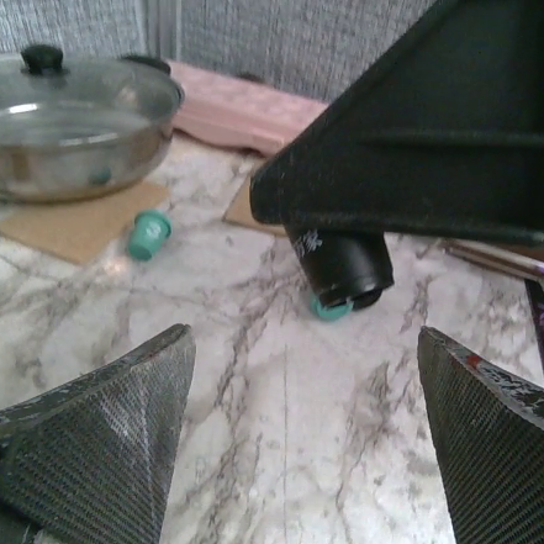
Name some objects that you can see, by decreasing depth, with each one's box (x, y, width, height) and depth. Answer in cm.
1. pink tray: [170, 62, 157, 95]; 60.7 cm
2. teal cup: [127, 210, 44, 52]; 44.6 cm
3. black cup: [286, 227, 108, 83]; 14.2 cm

